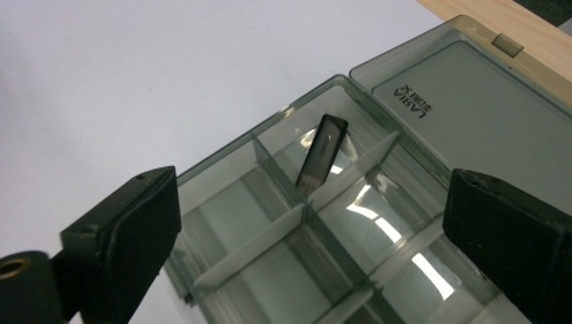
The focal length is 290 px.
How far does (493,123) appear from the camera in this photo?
0.192 metres

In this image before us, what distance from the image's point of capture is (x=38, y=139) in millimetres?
208

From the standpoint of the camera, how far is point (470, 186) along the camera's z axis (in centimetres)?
7.9

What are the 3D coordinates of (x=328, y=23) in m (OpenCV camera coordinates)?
(0.036, -0.116, 0.246)

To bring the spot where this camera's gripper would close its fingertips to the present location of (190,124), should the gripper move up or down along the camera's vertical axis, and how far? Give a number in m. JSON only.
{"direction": "up", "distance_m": 0.033}

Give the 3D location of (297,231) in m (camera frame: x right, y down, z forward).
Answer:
(0.007, 0.042, 0.175)

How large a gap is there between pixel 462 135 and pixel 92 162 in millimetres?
246

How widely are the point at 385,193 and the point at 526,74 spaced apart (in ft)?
0.469

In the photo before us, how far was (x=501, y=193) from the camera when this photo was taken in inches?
2.82

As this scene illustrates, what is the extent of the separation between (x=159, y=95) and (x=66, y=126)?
2.73 inches

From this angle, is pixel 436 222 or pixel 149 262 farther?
pixel 436 222

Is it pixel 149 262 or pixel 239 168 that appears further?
pixel 239 168

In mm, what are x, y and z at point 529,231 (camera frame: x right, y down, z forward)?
(53, 15, 63)

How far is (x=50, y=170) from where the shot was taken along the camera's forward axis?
0.647 ft

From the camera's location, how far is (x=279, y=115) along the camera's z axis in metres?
0.164

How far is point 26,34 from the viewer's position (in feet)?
0.823

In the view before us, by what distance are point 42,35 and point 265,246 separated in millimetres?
266

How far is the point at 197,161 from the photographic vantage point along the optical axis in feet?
0.648

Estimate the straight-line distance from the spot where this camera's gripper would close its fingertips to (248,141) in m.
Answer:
0.060

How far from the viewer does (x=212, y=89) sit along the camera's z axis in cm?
22.1

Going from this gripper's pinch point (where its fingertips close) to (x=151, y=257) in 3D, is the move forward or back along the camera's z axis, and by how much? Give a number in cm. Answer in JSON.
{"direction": "back", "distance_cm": 3.9}

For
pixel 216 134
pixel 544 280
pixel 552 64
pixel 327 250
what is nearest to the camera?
pixel 544 280

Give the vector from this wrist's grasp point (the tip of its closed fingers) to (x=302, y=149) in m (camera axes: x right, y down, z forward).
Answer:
(0.003, -0.015, 0.084)

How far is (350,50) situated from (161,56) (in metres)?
0.152

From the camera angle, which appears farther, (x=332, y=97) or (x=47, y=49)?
(x=47, y=49)

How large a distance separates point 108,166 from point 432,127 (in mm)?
215

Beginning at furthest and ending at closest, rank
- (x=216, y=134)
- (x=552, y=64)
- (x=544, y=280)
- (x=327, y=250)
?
(x=552, y=64), (x=216, y=134), (x=327, y=250), (x=544, y=280)
